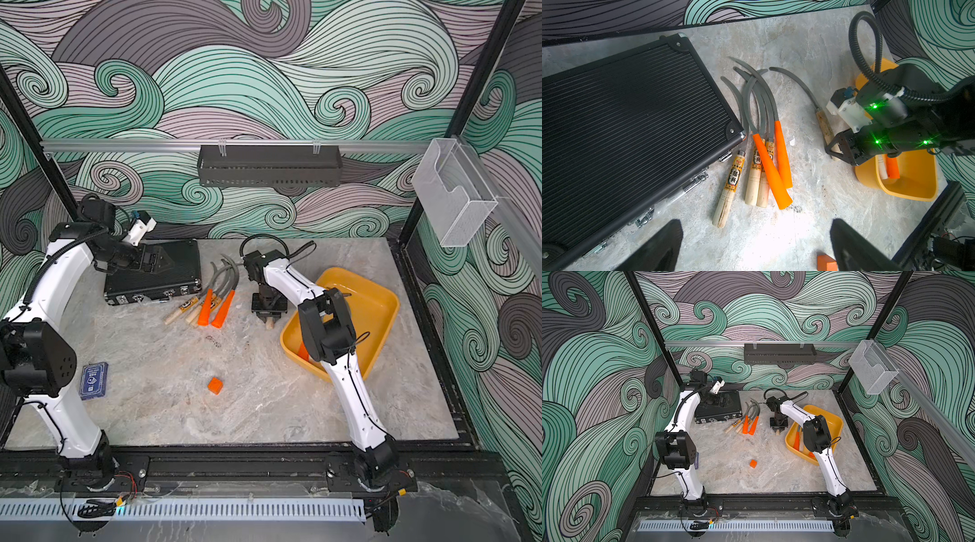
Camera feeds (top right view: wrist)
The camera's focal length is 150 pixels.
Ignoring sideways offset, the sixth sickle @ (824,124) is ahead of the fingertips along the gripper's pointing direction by 307 millimeters.
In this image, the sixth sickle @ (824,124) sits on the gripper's right.
